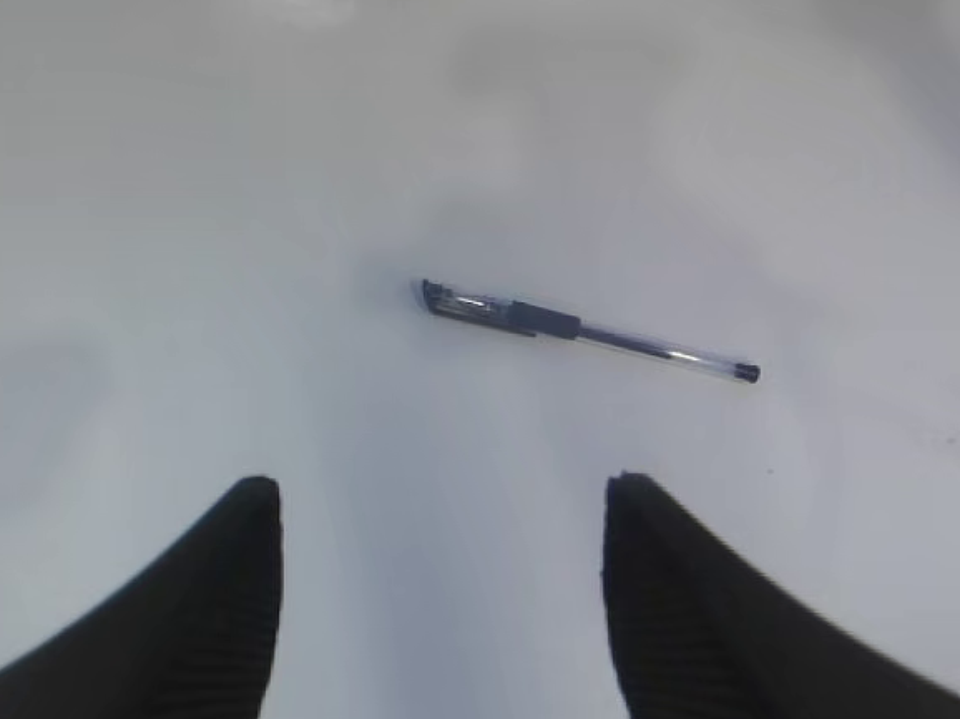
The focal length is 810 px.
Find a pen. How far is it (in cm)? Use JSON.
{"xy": [485, 311], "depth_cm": 33.5}
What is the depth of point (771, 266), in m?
0.369
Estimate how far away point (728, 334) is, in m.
0.358
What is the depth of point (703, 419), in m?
0.347
